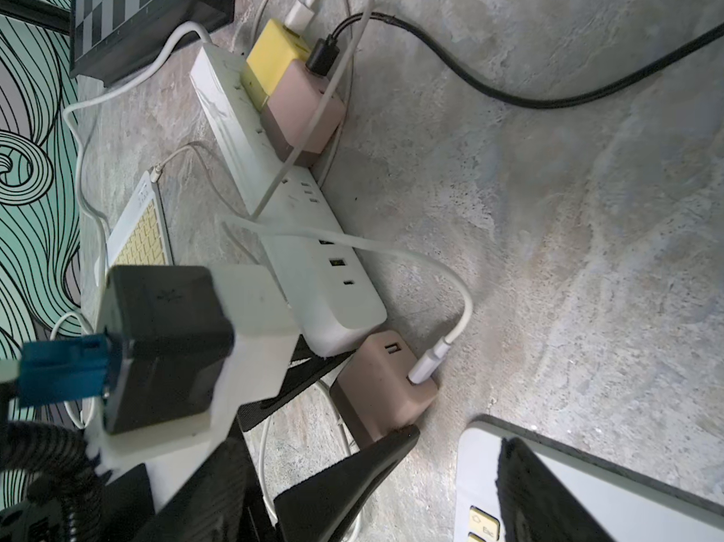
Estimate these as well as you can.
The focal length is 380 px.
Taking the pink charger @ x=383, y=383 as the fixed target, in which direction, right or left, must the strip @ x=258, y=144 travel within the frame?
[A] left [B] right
B
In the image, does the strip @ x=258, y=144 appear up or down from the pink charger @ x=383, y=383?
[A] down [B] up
B
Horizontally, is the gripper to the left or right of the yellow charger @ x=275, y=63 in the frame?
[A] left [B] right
B
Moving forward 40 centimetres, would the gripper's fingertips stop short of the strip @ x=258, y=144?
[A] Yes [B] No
B
